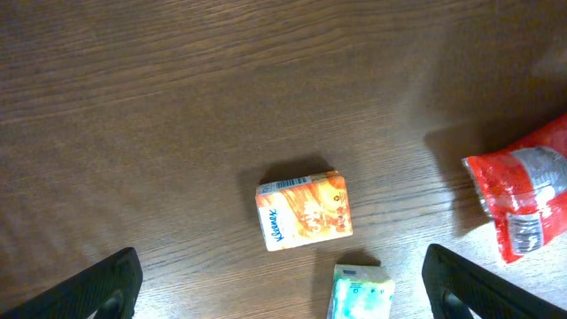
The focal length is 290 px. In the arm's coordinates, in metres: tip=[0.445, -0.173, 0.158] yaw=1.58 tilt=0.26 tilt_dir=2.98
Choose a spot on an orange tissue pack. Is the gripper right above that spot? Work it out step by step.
Orange tissue pack: at (304, 210)
Where the gripper would land: (274, 161)
Gap right in the image ≈ 0.025 m
Gap up in the image ≈ -0.036 m
Image right, in the arm's axes = (cos(yaw), sin(yaw)) = (cos(1.58), sin(1.58)) = (-0.009, 1.000)
Image up, in the arm's axes = (-sin(yaw), cos(yaw)) = (-1.000, -0.009)
Move = gap right × image right + gap up × image up = 0.025 × (-0.009, 1.000) + (-0.036) × (-1.000, -0.009) = (0.036, 0.025) m
New position = tip + move = (0.445, -0.173) + (0.036, 0.025) = (0.481, -0.148) m
Distance to move = √(0.036² + 0.025²) = 0.044 m
Lined up (within 0.02 m)? 0.044 ≥ 0.02, so no
